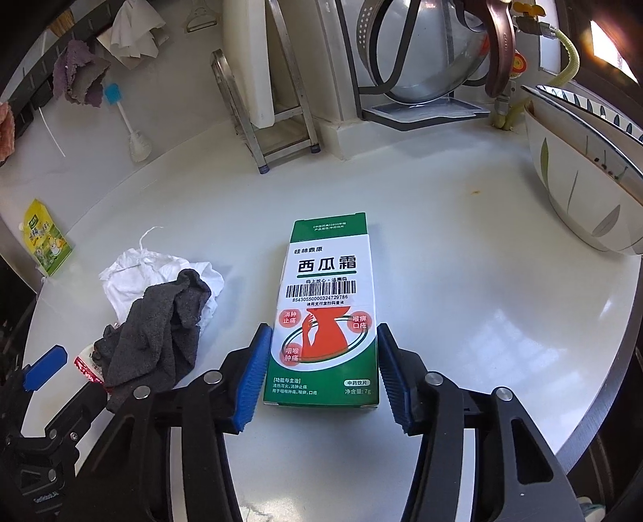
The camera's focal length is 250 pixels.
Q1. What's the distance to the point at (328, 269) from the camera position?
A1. 13.7 centimetres.

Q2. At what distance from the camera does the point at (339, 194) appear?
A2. 22.1 centimetres.

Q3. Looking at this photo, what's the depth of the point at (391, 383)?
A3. 8.7 centimetres.

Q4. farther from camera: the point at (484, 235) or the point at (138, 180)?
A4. The point at (138, 180).

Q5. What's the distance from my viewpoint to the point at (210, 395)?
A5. 6.8 centimetres.

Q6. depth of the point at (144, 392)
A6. 6.0 centimetres.

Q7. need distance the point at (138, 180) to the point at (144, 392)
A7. 49.4 centimetres.

